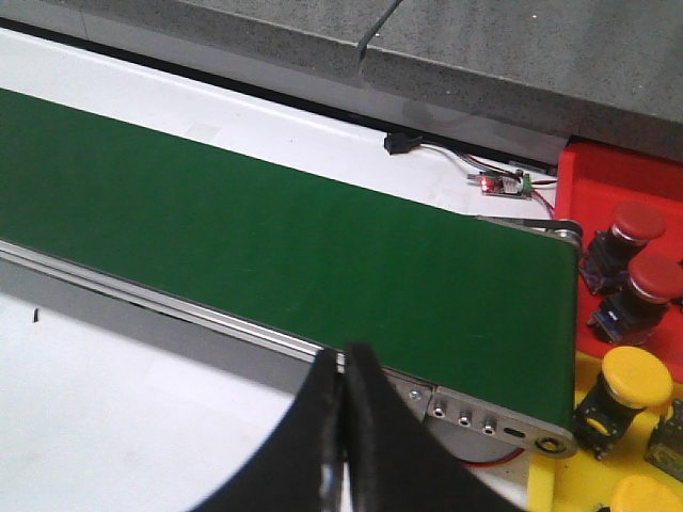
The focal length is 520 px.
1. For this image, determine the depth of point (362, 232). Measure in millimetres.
380
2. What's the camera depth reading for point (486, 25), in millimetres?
570
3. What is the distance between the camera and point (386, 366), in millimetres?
306
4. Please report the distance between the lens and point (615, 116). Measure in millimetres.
478
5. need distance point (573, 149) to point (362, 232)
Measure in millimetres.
267
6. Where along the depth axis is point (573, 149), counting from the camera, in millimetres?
518
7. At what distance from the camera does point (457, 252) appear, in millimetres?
372
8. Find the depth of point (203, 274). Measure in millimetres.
343
